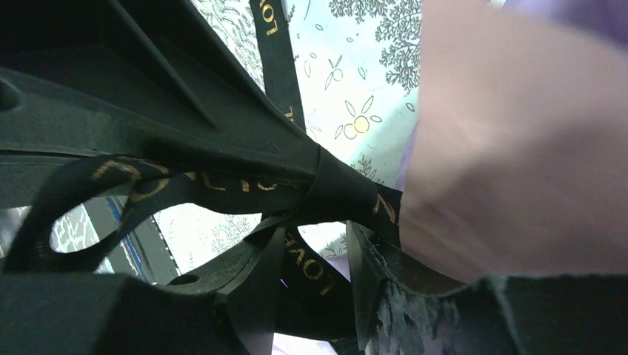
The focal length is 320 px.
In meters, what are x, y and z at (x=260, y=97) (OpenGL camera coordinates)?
(-0.019, 0.027, -0.105)

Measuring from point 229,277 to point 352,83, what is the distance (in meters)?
0.134

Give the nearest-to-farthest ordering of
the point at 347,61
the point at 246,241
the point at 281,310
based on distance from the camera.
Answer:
the point at 246,241
the point at 281,310
the point at 347,61

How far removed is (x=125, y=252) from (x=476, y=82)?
1.216ft

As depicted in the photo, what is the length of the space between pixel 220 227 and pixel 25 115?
0.205 meters

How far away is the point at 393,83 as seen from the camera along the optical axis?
165mm

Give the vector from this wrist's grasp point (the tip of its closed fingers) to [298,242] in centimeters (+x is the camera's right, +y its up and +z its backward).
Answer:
(-0.8, -0.9, 0.8)

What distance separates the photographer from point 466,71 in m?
0.146

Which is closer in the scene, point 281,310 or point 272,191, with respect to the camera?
point 272,191

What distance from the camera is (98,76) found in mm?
83

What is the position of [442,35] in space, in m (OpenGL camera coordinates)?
(0.059, 0.068, -0.149)

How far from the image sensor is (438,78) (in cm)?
15.4

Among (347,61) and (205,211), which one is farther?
(205,211)

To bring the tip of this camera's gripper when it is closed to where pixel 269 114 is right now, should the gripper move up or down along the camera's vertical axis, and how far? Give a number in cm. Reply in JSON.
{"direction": "up", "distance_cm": 4.0}

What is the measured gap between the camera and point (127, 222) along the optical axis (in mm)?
70

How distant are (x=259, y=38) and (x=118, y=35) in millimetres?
128

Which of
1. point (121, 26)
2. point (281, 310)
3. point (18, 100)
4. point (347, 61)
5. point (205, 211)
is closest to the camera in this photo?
point (18, 100)

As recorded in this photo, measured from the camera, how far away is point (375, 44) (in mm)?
167

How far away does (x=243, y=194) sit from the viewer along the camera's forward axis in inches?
3.62

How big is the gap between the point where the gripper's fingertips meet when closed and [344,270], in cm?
5.9

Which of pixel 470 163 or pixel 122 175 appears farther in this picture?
pixel 470 163

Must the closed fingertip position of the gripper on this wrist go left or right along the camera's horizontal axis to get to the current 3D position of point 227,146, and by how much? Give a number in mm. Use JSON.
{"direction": "left", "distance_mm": 23}

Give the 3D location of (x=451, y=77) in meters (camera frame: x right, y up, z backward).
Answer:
(0.063, 0.049, -0.150)

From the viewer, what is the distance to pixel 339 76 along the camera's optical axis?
0.593 feet

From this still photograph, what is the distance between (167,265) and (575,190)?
1.058 ft

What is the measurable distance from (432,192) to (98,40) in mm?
149

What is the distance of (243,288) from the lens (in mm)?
71
